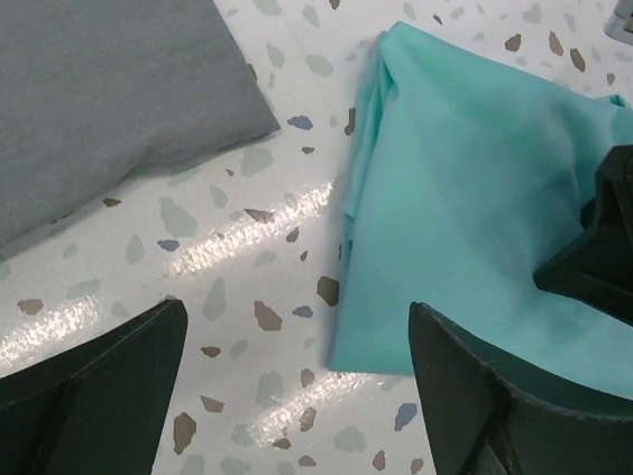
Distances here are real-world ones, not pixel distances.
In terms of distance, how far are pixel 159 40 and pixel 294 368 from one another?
0.20m

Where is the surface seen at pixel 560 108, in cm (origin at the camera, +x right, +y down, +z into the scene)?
(16.5, -8.7, 29.3)

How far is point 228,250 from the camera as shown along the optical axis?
250mm

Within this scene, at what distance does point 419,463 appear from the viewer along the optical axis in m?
0.26

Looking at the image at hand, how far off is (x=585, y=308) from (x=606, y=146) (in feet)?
0.38

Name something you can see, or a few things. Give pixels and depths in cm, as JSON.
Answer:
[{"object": "grey cloth", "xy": [67, 91], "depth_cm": 21.8}]

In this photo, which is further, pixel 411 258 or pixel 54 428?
pixel 411 258

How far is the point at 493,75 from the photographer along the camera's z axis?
0.28 m

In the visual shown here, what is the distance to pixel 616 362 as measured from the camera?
0.28 meters

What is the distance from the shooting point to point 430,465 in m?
0.26

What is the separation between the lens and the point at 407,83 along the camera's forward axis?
27.2cm

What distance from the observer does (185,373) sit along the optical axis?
23.5cm

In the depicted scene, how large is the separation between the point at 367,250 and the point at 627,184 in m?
0.13

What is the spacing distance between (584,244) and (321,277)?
0.475 feet

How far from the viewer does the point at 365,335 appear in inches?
9.71

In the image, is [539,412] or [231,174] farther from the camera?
[231,174]

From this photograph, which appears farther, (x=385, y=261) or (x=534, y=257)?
(x=534, y=257)

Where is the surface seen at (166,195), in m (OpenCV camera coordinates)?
(-0.084, -0.023, 0.246)
